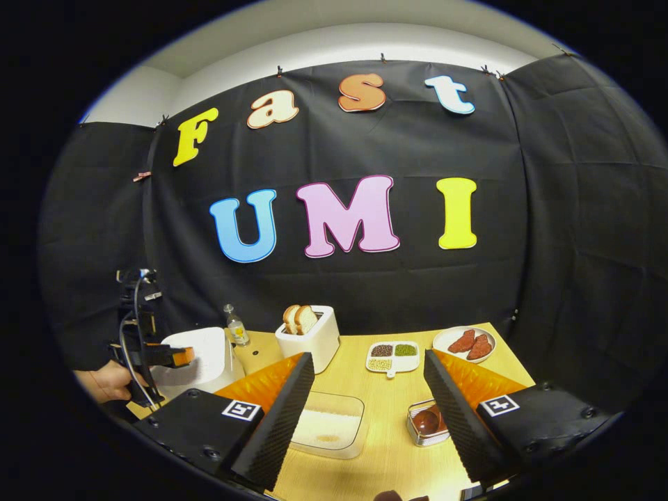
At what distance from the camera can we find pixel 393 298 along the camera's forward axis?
2.692ft

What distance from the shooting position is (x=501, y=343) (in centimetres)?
48.3

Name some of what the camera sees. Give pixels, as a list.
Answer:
- bench (392, 444)

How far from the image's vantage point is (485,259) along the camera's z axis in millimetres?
735

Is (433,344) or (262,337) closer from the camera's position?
(433,344)

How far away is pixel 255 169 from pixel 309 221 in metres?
0.342

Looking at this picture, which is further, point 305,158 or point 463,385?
point 305,158

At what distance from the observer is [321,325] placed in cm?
60.4

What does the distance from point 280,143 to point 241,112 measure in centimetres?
32.4

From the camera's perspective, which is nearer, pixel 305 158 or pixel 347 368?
pixel 347 368

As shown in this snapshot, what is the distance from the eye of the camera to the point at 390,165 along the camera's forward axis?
0.741 meters

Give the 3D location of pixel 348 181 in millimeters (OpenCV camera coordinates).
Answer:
(46, -282, 774)

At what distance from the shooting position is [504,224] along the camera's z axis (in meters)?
0.698

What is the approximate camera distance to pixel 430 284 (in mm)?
788

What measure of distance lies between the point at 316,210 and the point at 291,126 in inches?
16.57

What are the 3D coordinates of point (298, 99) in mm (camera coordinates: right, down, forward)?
(-180, -728, 737)

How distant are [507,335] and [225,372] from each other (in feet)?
3.787

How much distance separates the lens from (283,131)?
77.1 centimetres
